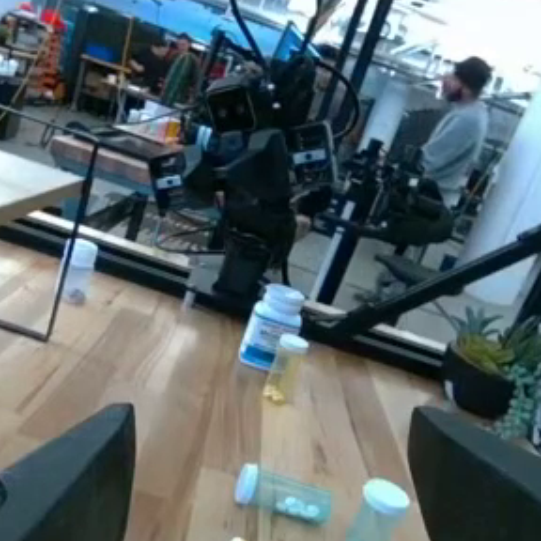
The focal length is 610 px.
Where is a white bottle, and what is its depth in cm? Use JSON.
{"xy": [273, 324], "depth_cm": 61.3}
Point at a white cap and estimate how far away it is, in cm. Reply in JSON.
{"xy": [386, 496], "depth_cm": 35.3}
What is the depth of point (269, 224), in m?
0.723
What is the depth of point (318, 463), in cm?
49.2
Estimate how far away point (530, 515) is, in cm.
7.2
